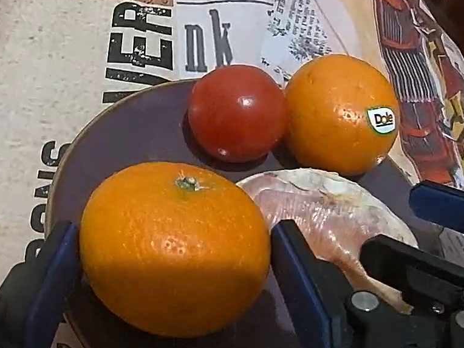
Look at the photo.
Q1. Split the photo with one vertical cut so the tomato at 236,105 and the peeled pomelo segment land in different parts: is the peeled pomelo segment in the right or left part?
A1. Right

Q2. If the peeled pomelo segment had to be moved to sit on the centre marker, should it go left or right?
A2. Left

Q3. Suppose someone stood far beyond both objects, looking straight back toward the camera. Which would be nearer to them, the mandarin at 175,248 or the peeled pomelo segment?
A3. The peeled pomelo segment

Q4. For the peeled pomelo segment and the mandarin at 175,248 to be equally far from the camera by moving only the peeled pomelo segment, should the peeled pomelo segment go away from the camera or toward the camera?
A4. Toward the camera

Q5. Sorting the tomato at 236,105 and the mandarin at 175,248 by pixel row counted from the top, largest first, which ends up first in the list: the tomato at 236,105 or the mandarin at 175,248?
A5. The mandarin

